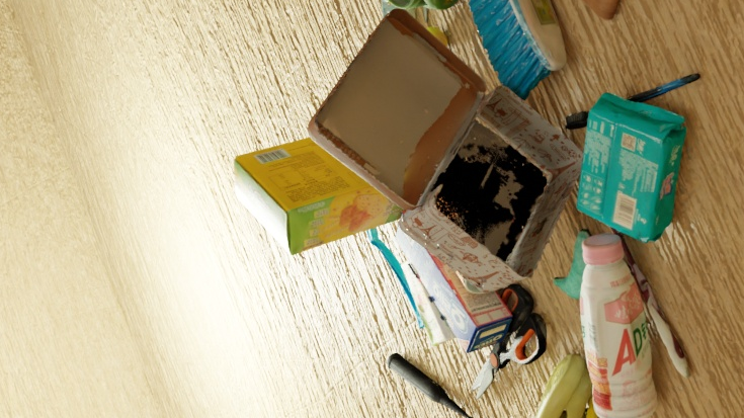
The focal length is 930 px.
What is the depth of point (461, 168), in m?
0.892
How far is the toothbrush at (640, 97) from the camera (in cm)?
90.8
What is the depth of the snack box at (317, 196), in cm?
122.5
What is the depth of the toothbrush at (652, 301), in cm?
94.9
